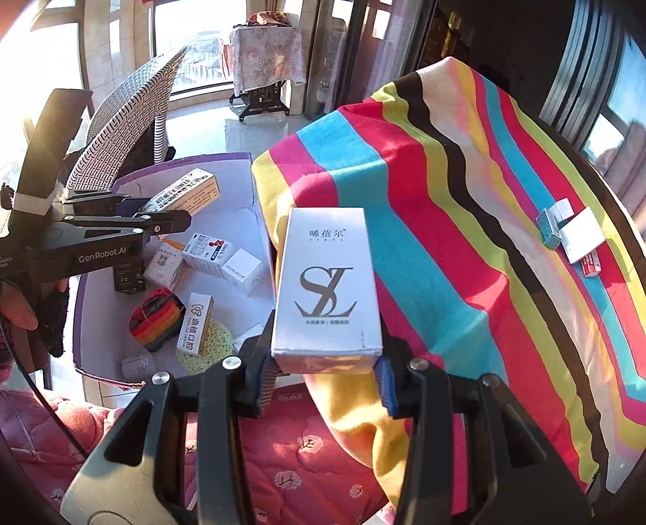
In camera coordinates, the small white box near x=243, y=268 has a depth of 12.1 in.
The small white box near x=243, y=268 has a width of 1.9 in.
